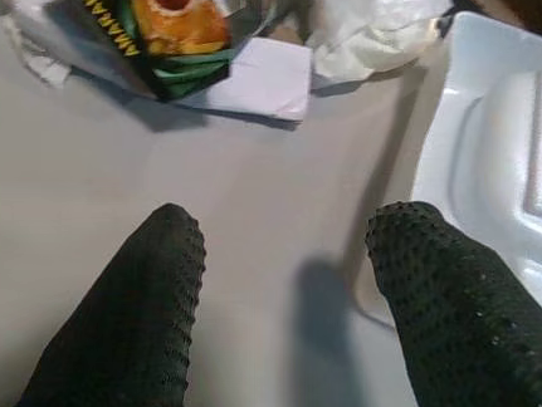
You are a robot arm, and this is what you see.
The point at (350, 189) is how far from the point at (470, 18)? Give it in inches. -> about 2.5 in
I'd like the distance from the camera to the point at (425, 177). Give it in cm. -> about 14.8 cm
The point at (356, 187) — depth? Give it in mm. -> about 174 mm
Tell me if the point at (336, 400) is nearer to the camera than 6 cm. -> no
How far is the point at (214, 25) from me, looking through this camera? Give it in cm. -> about 14.3 cm
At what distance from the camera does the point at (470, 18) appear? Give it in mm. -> about 158 mm
